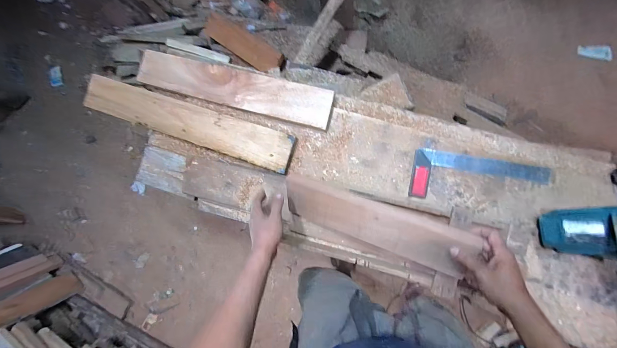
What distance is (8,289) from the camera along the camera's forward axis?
138.2 cm

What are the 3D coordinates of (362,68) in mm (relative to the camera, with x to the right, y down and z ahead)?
(221, -427, 1144)

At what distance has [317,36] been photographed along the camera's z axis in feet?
3.15

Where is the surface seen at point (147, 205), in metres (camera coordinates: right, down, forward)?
(-0.879, 0.173, 1.545)

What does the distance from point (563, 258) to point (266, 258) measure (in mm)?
679

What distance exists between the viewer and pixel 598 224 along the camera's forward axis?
1.804 feet

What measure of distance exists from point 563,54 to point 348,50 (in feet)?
3.61

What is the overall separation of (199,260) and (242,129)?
96.9 centimetres

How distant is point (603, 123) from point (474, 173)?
1.19 metres

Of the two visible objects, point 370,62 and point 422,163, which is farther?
point 370,62

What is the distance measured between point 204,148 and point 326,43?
2.282 ft

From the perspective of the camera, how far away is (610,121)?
4.310 ft

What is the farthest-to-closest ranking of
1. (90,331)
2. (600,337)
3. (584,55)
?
(90,331), (584,55), (600,337)

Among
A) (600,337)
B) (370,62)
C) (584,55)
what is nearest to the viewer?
(600,337)

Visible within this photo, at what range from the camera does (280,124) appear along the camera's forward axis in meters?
0.79

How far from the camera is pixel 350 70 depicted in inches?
48.93

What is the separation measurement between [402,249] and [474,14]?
153.8cm

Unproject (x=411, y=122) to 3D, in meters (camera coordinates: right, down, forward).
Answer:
(0.270, -0.136, 0.743)

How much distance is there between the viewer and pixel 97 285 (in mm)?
1512

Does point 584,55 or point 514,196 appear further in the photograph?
point 584,55

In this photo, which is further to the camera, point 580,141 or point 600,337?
point 580,141

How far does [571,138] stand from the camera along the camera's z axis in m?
1.38

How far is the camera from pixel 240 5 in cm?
146.7
